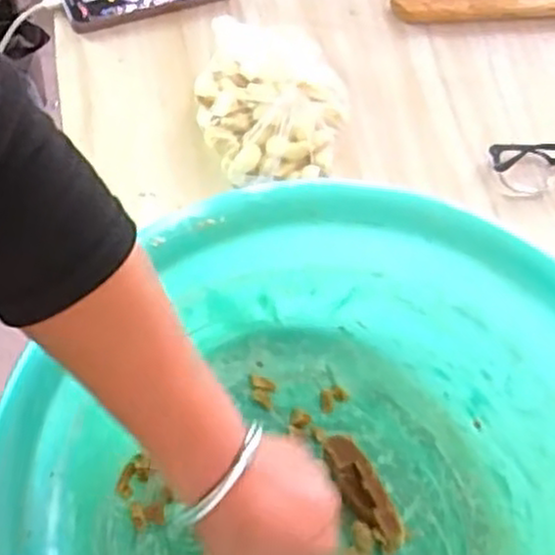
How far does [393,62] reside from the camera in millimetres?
756

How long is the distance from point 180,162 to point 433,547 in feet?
1.211

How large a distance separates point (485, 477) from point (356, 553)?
0.398 feet

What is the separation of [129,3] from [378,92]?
25.0 cm

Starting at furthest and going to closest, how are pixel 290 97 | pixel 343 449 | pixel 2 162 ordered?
pixel 290 97
pixel 343 449
pixel 2 162

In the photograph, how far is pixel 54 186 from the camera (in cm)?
33.9

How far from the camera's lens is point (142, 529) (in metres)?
0.577

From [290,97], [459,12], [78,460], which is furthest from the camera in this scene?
[459,12]

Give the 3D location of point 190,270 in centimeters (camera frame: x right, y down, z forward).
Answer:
(-6.0, -0.5, 53.0)

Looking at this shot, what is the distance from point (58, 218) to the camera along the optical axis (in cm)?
34.6

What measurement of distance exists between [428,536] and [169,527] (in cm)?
19.4

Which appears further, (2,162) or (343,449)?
(343,449)

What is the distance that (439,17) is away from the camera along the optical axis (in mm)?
766

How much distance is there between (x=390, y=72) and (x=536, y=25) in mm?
158

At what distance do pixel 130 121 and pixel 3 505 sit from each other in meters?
0.382

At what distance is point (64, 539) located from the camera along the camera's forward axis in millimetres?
498

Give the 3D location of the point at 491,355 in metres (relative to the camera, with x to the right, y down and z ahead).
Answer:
(0.156, 0.057, 0.597)

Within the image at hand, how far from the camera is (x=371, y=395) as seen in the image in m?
0.657

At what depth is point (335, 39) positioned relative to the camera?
75.2 centimetres

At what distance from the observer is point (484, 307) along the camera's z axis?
57.1 cm

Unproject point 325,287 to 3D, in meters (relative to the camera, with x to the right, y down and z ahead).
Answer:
(0.035, 0.007, 0.596)

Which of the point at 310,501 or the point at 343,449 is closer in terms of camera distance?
the point at 310,501
